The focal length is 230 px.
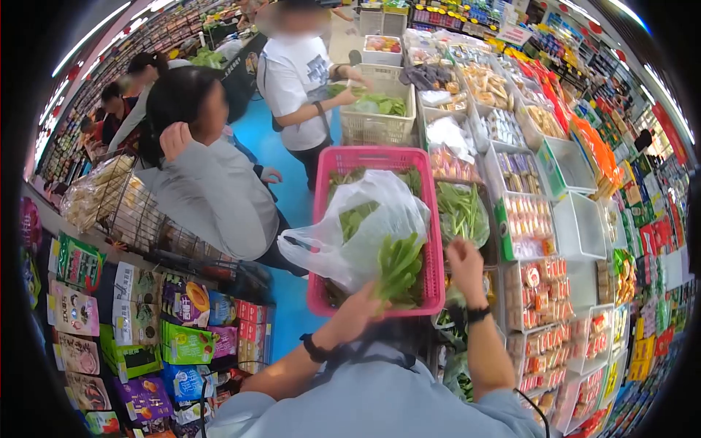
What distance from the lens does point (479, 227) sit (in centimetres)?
76.1

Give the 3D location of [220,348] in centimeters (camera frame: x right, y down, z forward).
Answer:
(-78.6, 70.2, 92.4)

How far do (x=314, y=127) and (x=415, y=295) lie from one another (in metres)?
0.900

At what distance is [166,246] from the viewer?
47.75 inches

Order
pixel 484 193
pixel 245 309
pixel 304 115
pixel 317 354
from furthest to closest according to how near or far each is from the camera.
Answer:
pixel 245 309 > pixel 484 193 > pixel 304 115 > pixel 317 354

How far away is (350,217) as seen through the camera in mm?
753

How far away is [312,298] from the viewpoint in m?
0.632

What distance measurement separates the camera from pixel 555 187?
29.31 inches

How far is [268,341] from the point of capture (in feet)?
4.291

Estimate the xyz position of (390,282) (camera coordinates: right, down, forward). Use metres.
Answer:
(0.051, 0.107, 0.387)

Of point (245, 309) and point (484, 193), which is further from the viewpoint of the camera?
point (245, 309)

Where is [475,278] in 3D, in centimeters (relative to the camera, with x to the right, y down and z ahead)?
(24.9, 12.4, 43.8)

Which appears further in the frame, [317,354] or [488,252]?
[488,252]

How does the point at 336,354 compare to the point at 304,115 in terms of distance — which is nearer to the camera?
the point at 336,354

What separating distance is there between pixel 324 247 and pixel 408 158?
1.678 ft

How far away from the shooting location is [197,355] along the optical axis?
0.674 metres

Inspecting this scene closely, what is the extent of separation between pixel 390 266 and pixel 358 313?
10.2 cm

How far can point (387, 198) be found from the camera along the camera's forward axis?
26.69 inches

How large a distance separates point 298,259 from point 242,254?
154mm

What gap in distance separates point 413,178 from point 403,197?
0.194 metres

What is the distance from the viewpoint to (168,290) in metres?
0.674

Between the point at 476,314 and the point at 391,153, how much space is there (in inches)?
26.56

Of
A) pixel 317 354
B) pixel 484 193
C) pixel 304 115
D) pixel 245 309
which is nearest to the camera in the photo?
pixel 317 354
